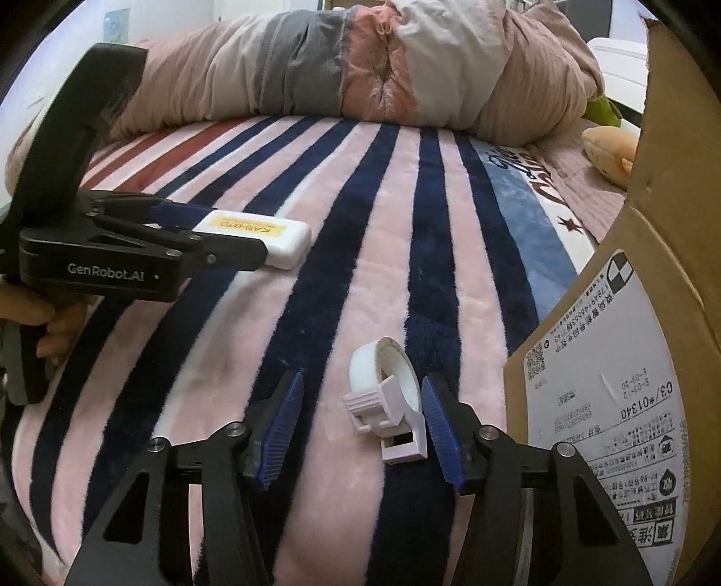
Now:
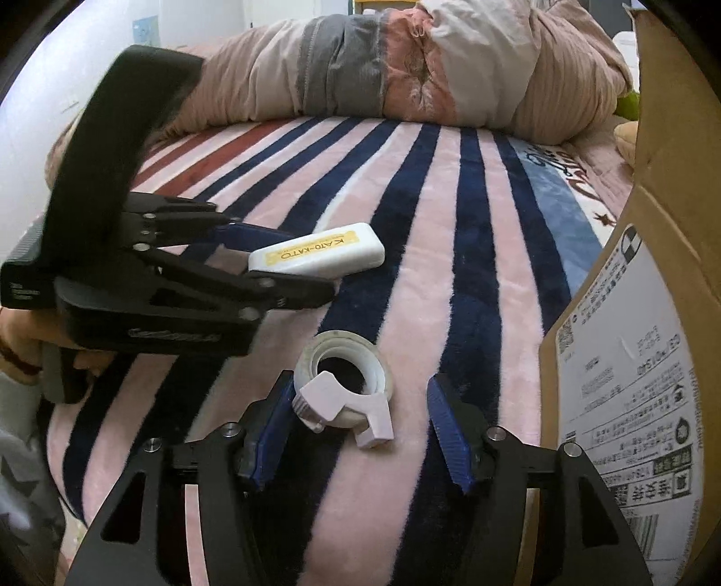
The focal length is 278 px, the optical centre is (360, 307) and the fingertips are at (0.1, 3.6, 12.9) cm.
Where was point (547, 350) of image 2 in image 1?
[514, 374]
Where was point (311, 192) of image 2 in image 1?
[258, 199]
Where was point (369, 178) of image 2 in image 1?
[321, 182]
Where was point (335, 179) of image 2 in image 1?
[285, 184]
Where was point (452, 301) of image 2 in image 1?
[407, 324]
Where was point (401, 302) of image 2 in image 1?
[351, 327]
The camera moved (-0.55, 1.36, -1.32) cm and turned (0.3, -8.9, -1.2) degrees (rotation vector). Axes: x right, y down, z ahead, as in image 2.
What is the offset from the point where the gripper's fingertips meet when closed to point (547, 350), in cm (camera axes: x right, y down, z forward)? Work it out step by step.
In image 1: (514, 374)
Lens distortion: large, but it has little effect on this depth
Without the rotation = (514, 374) rotated by (-0.3, 8.9, 1.2) degrees = (575, 387)
Disparity in y = 387 − 350 = 37 px
Pixels from centre = 387 − 307 = 80 px
Depth = (focal length × move down − pixels from centre × move ahead) ÷ disparity = (278 × 1.36 − 80 × (-1.32)) ÷ 37 = (378.08 − (-105.6)) ÷ 37 = 483.68 ÷ 37 = 13.1 cm
Right of the camera ≈ 10.7 cm
Down from the camera ≈ 2.5 cm
Offset = (right, down, depth) − fingertips = (10.7, 2.5, 13.1) − (0.1, 3.6, 12.9) = (10.6, -1.1, 0.2) cm
Between the fingers? no
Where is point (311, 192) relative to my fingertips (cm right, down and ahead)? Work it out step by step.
In image 1: (258, 199)
Lens distortion: too large to triangulate
Depth by eye ≈ 23.9 cm
Right of the camera ≈ -4.6 cm
Down from the camera ≈ -10.6 cm
Offset = (right, down, depth) − fingertips = (-4.6, -10.6, 23.9) − (0.1, 3.6, 12.9) = (-4.7, -14.2, 11.0) cm
Between the fingers? no
